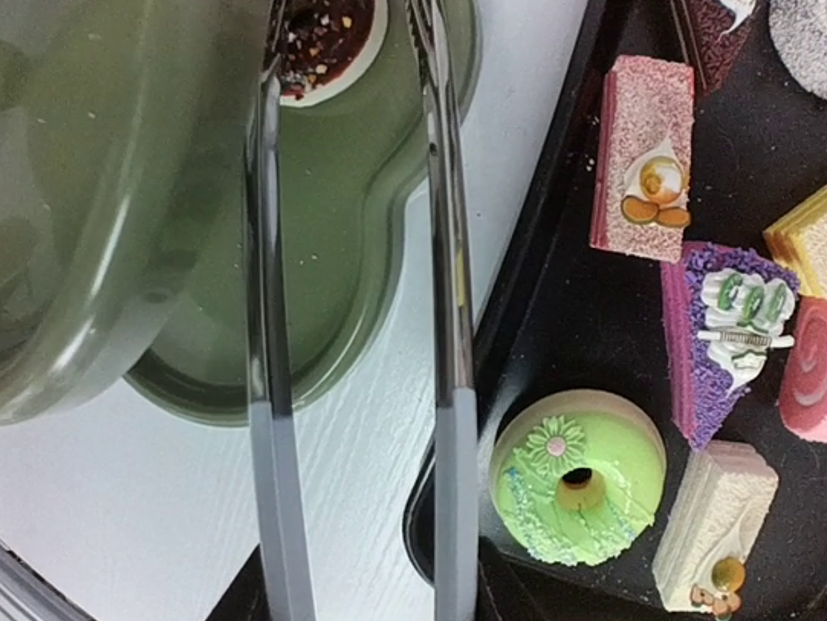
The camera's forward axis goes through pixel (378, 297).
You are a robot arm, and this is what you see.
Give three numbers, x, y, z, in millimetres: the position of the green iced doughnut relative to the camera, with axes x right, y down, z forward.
(70, 58, 168)
